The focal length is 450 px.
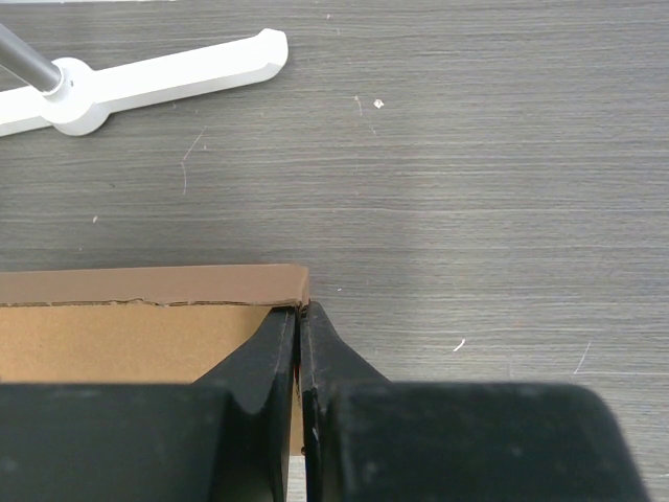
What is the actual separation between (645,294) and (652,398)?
0.08m

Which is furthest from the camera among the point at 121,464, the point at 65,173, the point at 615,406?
the point at 65,173

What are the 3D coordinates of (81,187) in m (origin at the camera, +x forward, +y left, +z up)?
(0.377, 0.220, 0.055)

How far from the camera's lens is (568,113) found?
39.0 cm

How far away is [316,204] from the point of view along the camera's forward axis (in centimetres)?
37.6

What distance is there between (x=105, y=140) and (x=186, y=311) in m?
0.28

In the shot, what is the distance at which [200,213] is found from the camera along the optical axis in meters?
0.37

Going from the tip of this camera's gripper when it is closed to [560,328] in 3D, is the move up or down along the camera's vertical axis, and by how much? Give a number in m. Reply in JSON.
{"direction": "down", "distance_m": 0.040}

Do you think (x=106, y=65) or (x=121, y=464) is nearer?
(x=121, y=464)

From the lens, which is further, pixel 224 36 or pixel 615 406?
pixel 224 36

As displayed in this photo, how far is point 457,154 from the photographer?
0.38 meters

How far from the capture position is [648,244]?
0.37 m

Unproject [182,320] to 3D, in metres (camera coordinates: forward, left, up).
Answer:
(0.173, 0.060, -0.027)

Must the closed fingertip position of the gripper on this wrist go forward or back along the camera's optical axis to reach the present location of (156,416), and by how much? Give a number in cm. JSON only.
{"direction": "back", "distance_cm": 11.7}

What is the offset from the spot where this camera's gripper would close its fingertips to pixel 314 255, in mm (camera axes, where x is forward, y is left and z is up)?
(219, 4, 16)

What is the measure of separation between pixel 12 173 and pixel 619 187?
1.691 ft

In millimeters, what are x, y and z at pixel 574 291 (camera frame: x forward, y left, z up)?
(363, -186, -32)

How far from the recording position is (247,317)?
16.9 cm

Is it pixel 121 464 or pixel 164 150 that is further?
pixel 164 150

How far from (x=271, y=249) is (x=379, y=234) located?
0.09 meters

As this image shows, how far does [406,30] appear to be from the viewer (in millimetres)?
405

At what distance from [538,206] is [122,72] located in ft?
1.17

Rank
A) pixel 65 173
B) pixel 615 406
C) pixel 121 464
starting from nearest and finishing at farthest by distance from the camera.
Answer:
1. pixel 121 464
2. pixel 615 406
3. pixel 65 173

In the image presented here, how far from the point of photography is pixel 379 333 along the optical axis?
1.170 feet

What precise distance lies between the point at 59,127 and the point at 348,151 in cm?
24.4

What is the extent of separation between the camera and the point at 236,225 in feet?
1.22

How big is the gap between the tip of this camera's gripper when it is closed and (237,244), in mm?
232
